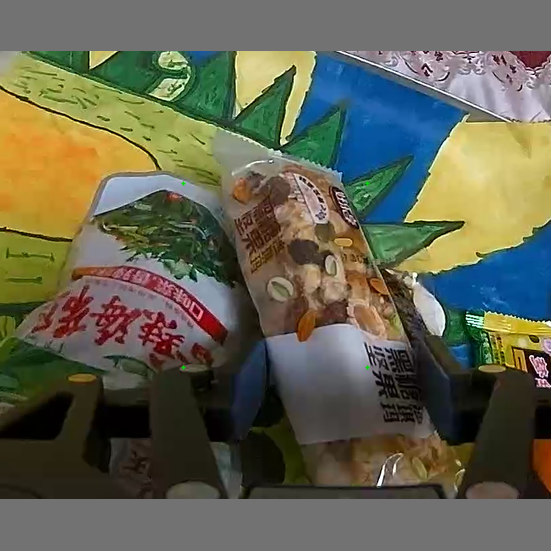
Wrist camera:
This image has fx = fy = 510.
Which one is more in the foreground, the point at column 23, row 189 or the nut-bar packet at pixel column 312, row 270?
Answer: The nut-bar packet at pixel column 312, row 270 is nearer the lens.
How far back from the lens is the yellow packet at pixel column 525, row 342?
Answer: Estimated at 8.7in.
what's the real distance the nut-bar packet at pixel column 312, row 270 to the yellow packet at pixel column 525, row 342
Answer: I get 5.3in.
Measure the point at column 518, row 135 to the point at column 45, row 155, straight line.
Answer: About 10.7in apart.
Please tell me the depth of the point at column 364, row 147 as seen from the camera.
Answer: Close to 11.0in.
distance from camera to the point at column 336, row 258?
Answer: 5.9in or so.
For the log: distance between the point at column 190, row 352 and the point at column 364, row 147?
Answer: That's roughly 6.8in.
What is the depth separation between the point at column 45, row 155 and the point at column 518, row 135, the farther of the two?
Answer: I'd say 2.5in.
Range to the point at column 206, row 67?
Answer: Close to 10.7in.
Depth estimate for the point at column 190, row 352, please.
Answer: Close to 6.2in.
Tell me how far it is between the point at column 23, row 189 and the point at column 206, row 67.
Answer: They're about 4.9in apart.
